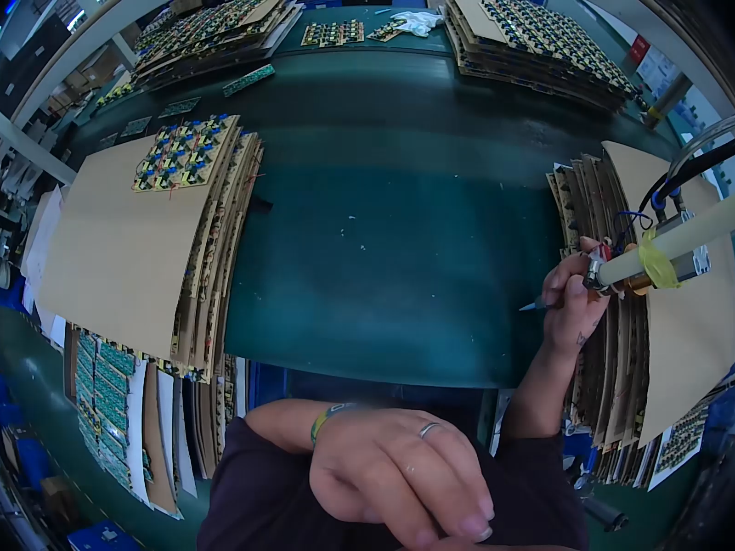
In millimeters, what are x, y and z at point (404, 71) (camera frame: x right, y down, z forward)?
(92, -480, 535)

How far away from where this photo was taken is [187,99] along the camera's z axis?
54.8 cm

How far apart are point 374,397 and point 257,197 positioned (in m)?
0.414

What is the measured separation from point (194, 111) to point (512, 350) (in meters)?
0.866

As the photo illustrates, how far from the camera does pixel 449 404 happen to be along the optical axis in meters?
0.464

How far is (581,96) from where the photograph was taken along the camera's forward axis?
466 millimetres

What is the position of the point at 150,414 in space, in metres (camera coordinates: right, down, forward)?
(-0.502, 0.330, 0.455)

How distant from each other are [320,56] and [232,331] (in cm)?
67.7

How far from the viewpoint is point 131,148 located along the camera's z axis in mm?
719

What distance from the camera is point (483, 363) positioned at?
0.377 metres

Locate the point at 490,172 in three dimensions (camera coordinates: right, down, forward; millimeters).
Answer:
(220, -183, 447)

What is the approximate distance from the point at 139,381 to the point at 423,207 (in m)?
0.706

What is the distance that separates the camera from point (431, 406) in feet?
1.526

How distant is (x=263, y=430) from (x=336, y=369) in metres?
0.142

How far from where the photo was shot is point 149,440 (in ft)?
1.453

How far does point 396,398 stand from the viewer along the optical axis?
0.481 meters

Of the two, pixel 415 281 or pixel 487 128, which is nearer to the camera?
pixel 415 281

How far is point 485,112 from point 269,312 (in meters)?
0.580

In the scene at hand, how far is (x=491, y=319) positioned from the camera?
39.0 cm
